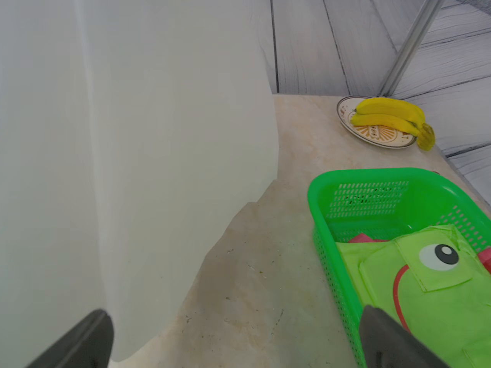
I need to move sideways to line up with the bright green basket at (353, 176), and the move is 18 cm to the right.
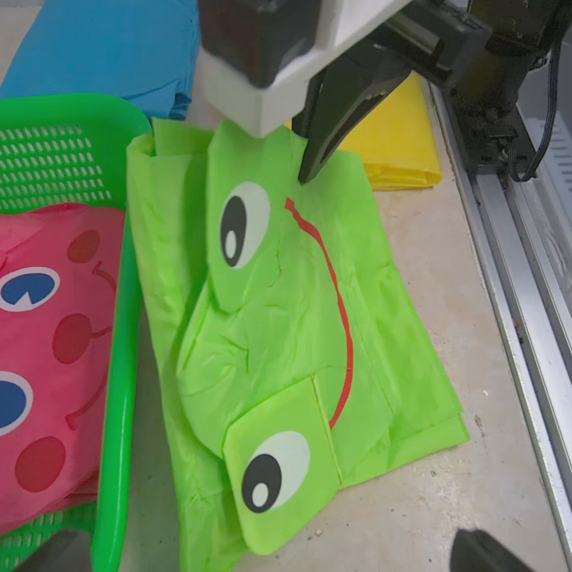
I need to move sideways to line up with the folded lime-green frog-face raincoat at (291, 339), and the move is 2 cm to the right.
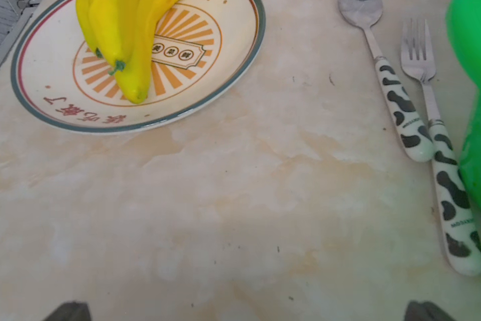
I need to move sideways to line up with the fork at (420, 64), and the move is 13 cm to the right.
